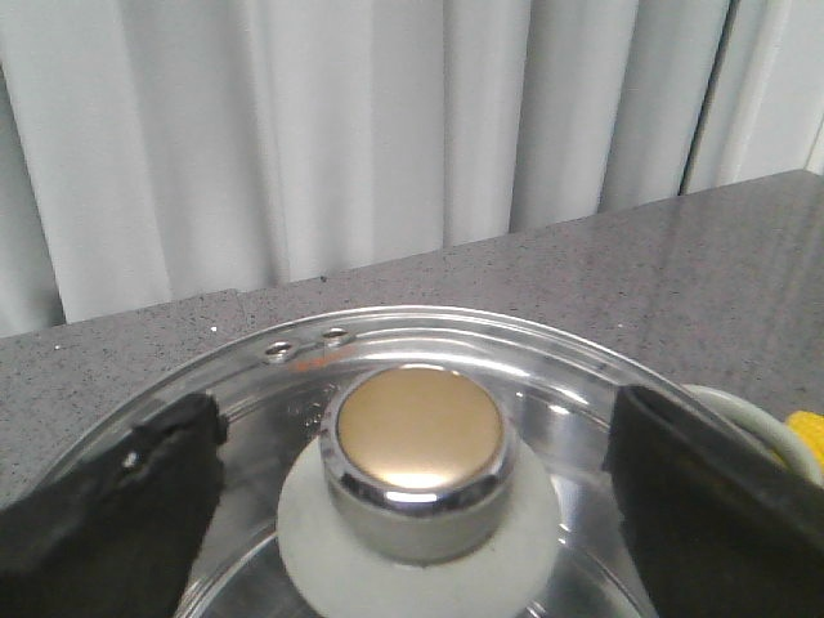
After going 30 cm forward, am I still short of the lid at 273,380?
no
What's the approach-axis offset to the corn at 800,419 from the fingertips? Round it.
0.22 m
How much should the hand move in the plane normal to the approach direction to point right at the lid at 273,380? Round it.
left: 0.05 m / down: 0.05 m
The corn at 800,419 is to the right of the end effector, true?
yes
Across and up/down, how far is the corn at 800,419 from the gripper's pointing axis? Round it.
right: 0.23 m / down: 0.13 m
